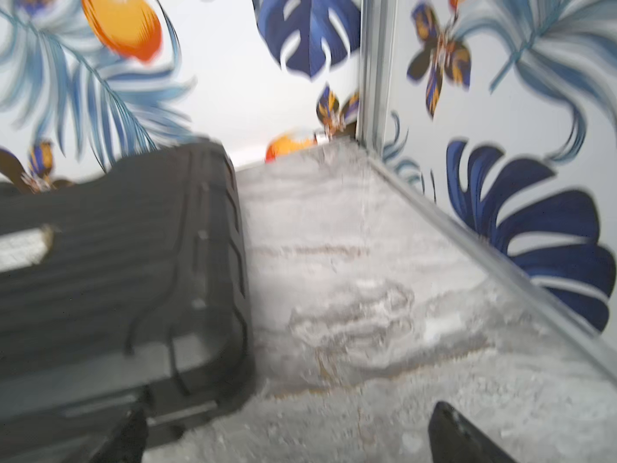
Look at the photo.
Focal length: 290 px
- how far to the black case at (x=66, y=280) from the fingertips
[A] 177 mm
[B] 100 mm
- A
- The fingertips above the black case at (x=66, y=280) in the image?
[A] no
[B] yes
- A
